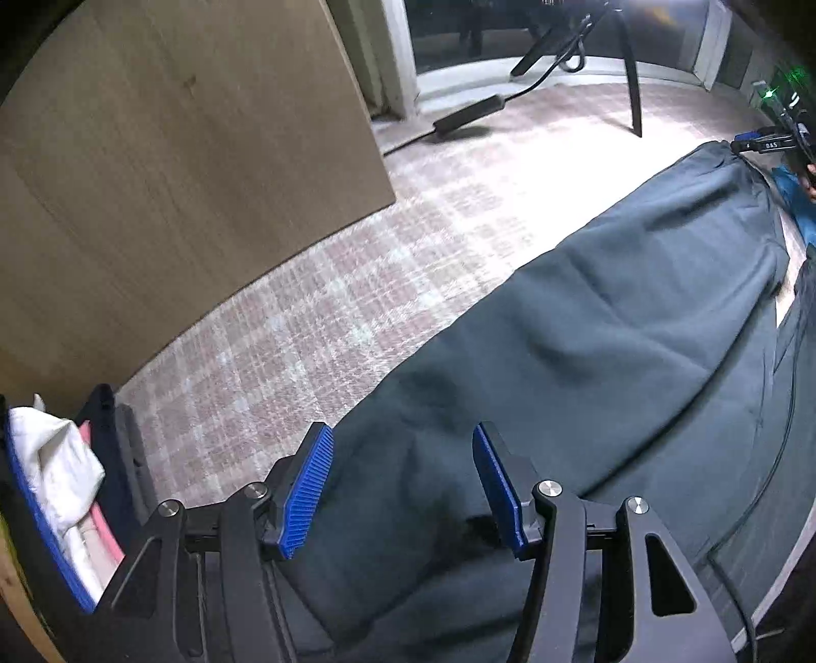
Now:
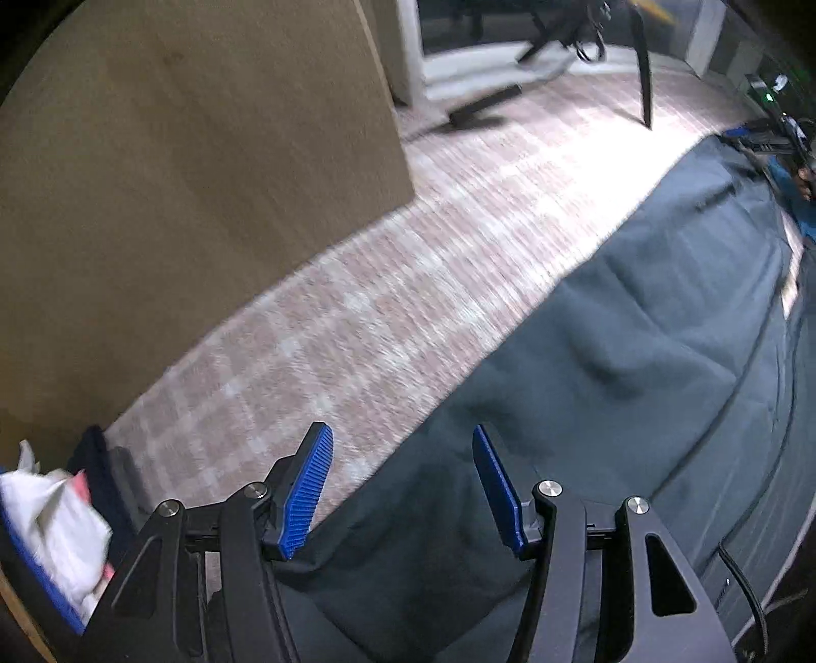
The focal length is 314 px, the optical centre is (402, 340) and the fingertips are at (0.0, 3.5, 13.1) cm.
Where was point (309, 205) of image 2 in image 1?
[299, 204]
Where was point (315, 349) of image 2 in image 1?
[297, 324]
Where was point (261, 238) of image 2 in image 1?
[257, 231]
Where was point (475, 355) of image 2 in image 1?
[430, 333]
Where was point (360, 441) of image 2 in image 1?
[324, 404]
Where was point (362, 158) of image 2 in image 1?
[344, 163]
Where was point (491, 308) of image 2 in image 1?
[450, 295]
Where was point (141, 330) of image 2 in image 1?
[153, 301]
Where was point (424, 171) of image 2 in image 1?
[405, 176]
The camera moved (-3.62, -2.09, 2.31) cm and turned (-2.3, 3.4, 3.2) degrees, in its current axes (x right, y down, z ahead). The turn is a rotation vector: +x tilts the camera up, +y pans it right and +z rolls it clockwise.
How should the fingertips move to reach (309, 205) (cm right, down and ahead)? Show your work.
Match in image 1: (299, 204)
Lens distortion: too large to triangulate
Estimated depth ≈ 17.6 cm
Right of the camera ≈ -5.8 cm
Down from the camera ≈ -8.4 cm
Offset = (right, down, depth) - fingertips = (-5.8, -8.4, 17.6) - (0.0, 3.5, 13.1) = (-5.8, -11.9, 4.5) cm
Between the fingers? no
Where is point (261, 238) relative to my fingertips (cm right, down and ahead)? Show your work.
Match in image 1: (257, 231)
Lens distortion: too large to triangulate
Estimated depth ≈ 17.4 cm
Right of the camera ≈ -8.8 cm
Down from the camera ≈ -6.4 cm
Offset = (right, down, depth) - fingertips = (-8.8, -6.4, 17.4) - (0.0, 3.5, 13.1) = (-8.8, -9.9, 4.3) cm
Between the fingers? no
